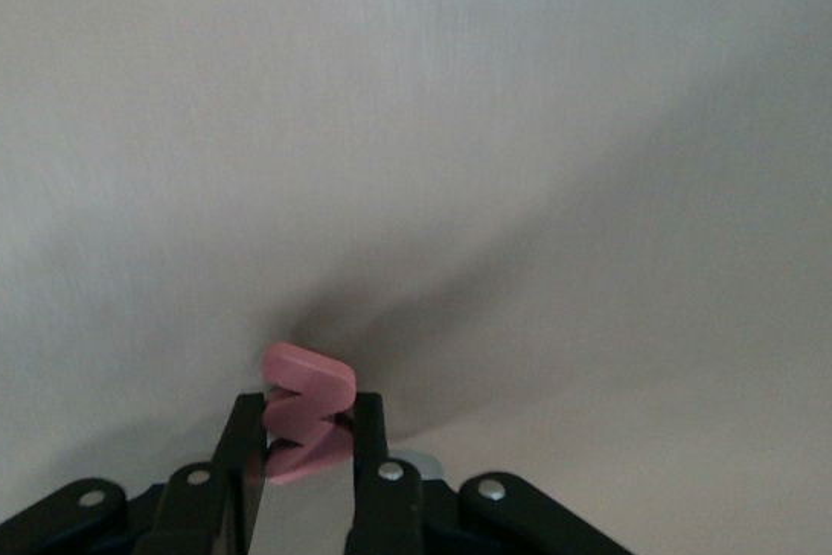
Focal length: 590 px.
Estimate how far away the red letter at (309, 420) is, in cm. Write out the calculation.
Physical span ≈ 3.2 cm
Edge pixels: (309, 349), (309, 473)
Span in the image = 473 - 349 = 124 px
Depth = focal length × physical span / span in the image = 590 × 3.2 / 124 = 15.2 cm
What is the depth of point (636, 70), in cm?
15.1
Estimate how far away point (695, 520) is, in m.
0.167
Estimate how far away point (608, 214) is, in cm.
15.7
